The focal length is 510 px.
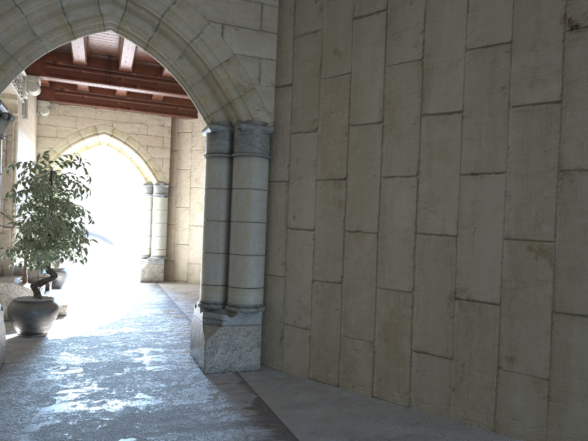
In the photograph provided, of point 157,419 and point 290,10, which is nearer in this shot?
point 157,419

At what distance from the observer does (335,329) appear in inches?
131

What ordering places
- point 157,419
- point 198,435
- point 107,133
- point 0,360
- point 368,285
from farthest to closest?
point 107,133
point 0,360
point 368,285
point 157,419
point 198,435

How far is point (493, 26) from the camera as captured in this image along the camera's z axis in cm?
268

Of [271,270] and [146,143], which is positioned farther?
[146,143]

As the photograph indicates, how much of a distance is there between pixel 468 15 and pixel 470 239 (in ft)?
4.00

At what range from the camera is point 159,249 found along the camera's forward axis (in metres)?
8.99

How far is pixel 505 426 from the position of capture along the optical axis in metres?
2.62

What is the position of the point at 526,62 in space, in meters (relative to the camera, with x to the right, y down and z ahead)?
(1.18, -0.92, 2.57)

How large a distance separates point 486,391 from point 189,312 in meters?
3.98

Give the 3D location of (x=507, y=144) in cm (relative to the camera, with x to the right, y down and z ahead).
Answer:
(110, -51, 263)

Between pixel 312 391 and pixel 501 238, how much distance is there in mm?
1472

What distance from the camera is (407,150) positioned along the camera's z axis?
300cm

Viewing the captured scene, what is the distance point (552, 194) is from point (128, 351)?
3.20 m

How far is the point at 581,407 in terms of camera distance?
2.40 metres

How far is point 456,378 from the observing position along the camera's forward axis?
280cm

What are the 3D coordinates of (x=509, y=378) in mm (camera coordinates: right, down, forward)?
(1105, 691, 2613)

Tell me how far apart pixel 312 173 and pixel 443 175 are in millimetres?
946

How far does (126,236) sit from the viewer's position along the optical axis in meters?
10.6

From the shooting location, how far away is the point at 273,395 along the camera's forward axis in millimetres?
3101

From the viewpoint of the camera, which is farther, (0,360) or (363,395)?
(0,360)

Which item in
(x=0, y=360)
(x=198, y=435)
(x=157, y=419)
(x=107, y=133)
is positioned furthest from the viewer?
(x=107, y=133)

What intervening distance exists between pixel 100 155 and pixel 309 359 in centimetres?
840
